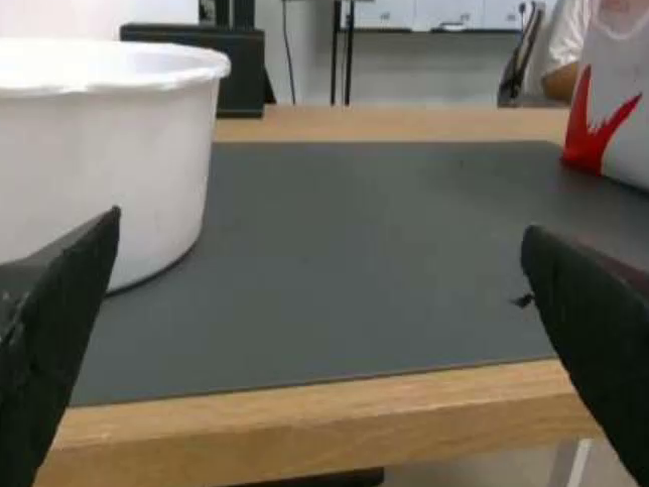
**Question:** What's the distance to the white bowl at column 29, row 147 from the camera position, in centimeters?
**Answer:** 21.1 centimeters

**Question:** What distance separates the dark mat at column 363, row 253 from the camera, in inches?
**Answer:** 13.5 inches

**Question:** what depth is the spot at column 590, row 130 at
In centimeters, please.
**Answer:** 53.2 centimeters

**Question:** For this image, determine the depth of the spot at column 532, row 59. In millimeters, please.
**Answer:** 2097 millimeters

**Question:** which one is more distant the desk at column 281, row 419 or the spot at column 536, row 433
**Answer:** The spot at column 536, row 433

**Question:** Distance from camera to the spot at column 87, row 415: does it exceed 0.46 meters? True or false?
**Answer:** False

